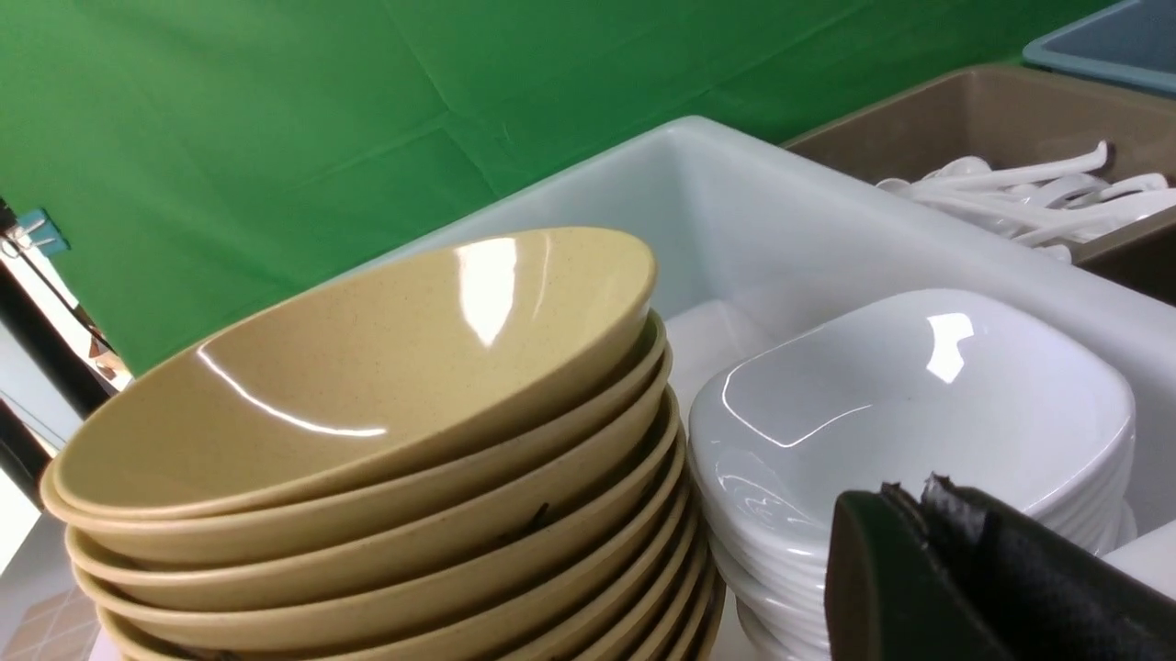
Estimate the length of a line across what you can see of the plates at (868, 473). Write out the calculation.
True span ≈ 12.7 cm
Edge pixels: (713, 534), (1121, 376)
Span in pixels = sqrt((1121 - 713)^2 + (534 - 376)^2) = 438 px
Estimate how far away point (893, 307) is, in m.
0.32
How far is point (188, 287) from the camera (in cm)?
63.1
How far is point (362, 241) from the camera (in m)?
0.64
